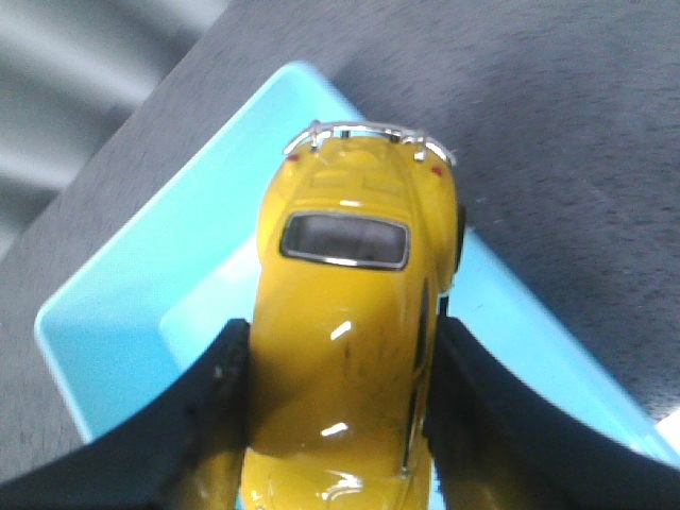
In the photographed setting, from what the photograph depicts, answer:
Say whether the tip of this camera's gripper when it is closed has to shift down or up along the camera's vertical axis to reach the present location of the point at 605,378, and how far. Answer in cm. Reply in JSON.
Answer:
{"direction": "down", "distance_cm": 3.1}

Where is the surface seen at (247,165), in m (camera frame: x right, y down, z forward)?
(-0.060, -0.044, 0.337)

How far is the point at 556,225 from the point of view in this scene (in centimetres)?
32.0

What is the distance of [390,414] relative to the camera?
0.334 ft

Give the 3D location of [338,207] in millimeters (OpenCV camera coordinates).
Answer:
(-1, -6, 113)

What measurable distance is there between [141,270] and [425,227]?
293 mm

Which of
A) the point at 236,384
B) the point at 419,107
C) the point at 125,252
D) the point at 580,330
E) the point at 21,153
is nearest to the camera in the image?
the point at 236,384

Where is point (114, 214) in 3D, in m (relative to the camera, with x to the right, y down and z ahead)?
(-0.193, -0.017, 0.448)

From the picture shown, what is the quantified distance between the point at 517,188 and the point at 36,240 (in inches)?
16.32

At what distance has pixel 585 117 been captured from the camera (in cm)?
32.4

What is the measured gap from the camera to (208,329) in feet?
1.279

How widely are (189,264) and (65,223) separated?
0.514ft

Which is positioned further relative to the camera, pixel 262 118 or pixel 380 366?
pixel 262 118

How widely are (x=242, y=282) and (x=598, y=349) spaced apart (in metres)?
0.237

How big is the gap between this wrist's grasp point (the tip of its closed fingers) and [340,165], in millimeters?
50

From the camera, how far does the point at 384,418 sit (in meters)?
0.102

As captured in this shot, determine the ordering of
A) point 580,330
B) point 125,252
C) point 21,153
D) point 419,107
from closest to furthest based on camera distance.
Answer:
point 580,330 → point 125,252 → point 419,107 → point 21,153

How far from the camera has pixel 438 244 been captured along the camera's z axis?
0.397 ft

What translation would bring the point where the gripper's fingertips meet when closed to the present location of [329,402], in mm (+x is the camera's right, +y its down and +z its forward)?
(-2, -1, -17)

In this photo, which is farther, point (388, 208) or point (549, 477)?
point (388, 208)

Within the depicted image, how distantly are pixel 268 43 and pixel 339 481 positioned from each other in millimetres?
382

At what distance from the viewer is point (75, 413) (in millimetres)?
300

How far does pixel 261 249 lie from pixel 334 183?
0.88 inches

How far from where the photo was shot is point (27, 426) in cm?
44.5

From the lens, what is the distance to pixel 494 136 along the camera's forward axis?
34.3cm

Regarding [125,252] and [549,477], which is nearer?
[549,477]

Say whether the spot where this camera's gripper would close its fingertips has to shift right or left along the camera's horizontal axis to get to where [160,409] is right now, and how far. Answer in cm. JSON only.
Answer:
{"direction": "left", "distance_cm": 2.6}
